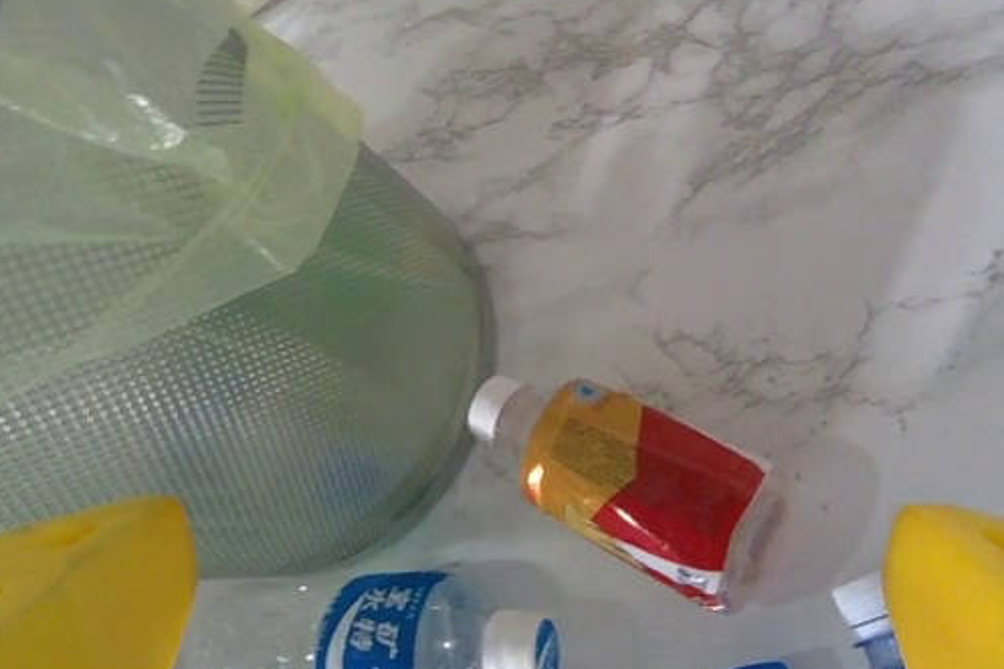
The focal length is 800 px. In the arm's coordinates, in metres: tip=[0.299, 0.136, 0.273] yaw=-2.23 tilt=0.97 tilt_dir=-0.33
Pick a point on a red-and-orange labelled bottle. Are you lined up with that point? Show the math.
Red-and-orange labelled bottle: at (667, 498)
Spot straight below the gripper: (837, 609)
Error right in the image ≈ -0.045 m
Error up in the image ≈ 0.036 m
Image right, in the arm's axes = (cos(yaw), sin(yaw)) = (cos(-2.23), sin(-2.23)) = (-0.612, -0.790)
Image up, in the arm's axes = (-sin(yaw), cos(yaw)) = (0.790, -0.612)
Move = error right × image right + error up × image up = -0.045 × (-0.612, -0.790) + 0.036 × (0.790, -0.612) = (0.056, 0.014) m
New position = tip + move = (0.299, 0.136) + (0.056, 0.014) = (0.355, 0.150) m
Distance to move = √(0.056² + 0.014²) = 0.058 m
Lined up (within 0.02 m)? 0.058 ≥ 0.02, so no
